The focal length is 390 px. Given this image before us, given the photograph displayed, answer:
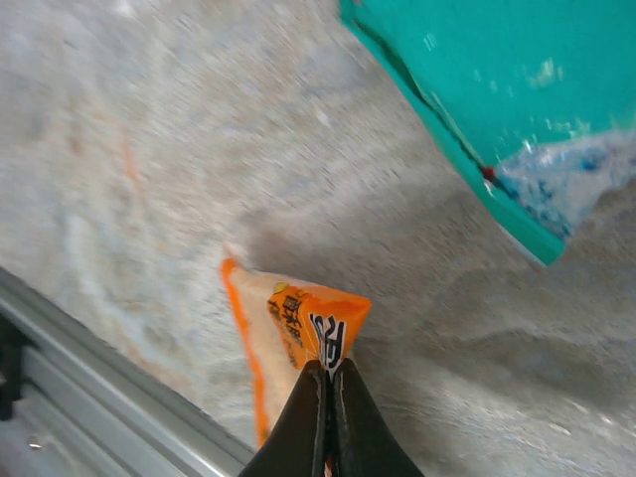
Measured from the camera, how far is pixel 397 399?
0.13m

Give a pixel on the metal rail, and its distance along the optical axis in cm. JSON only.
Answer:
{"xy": [90, 378], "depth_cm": 22.0}

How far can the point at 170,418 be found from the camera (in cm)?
19.1

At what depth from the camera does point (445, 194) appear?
0.11 metres

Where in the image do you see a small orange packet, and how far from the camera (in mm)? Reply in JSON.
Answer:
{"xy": [299, 318], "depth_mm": 92}

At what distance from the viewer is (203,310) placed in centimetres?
16.8

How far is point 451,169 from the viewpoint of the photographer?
0.365 ft

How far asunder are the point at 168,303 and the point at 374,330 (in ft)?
0.33

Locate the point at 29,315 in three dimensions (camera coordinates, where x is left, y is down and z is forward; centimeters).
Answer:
(18.6, 4.9, 24.4)

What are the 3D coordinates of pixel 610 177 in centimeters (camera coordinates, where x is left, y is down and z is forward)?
(-5.2, -1.1, 6.9)

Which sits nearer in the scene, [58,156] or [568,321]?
[568,321]

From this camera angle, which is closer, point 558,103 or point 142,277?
point 558,103

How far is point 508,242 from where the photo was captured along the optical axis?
10.7 centimetres

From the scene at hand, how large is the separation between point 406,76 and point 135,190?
0.455 feet

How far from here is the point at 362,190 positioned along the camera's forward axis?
12.6 cm

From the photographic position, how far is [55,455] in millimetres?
253

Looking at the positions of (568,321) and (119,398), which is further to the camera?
(119,398)

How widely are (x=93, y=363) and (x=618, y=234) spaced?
247 millimetres

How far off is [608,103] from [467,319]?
6.9 centimetres
